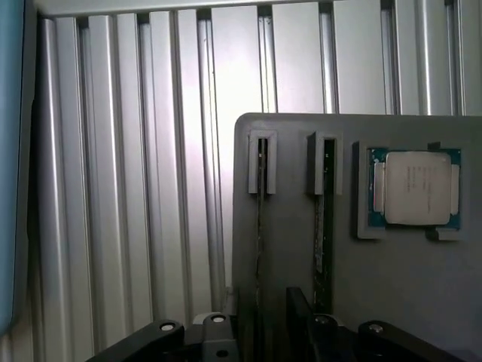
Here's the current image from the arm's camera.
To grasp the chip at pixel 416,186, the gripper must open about 2.0 inches.
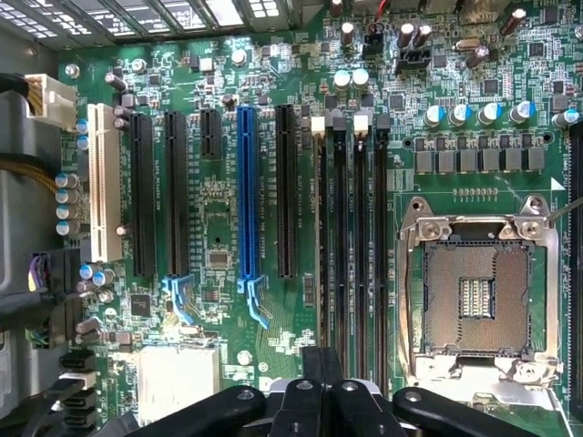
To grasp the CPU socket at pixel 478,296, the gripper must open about 1.9 inches.
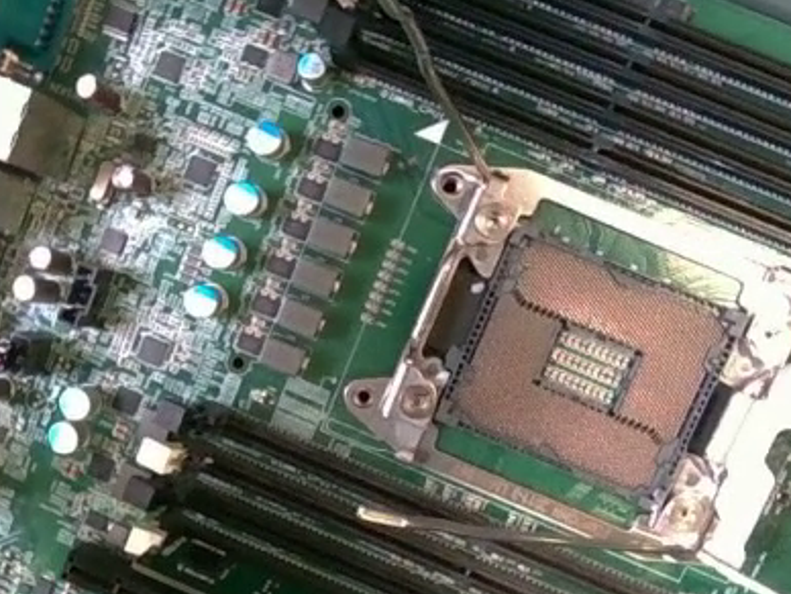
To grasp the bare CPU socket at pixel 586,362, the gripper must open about 2.3 inches.
